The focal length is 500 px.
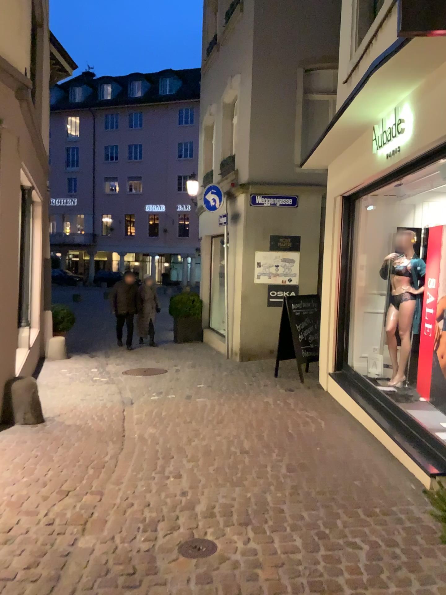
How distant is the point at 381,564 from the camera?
241 cm

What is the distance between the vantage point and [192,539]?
2.67 metres

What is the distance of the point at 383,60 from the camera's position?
311 centimetres

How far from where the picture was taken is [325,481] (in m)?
3.46

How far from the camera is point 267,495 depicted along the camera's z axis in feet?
10.6

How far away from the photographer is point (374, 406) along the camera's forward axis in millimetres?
4992

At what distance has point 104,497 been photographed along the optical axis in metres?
3.19

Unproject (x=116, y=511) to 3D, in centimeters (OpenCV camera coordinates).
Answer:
(-64, 134, 300)

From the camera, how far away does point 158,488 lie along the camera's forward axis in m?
3.36

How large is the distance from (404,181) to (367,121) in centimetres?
74

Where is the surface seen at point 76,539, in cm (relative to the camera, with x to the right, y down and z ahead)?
(-78, 133, 265)

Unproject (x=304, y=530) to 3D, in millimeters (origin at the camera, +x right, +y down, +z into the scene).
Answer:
(457, 1328, 2754)

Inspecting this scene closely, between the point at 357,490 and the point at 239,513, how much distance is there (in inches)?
33.9

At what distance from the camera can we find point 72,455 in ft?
12.9
